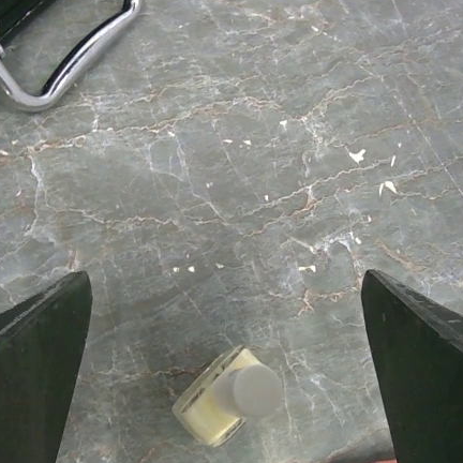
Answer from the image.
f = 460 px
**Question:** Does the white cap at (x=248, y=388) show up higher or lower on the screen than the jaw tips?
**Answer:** Lower.

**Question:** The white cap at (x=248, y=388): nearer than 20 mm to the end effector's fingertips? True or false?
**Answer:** False.

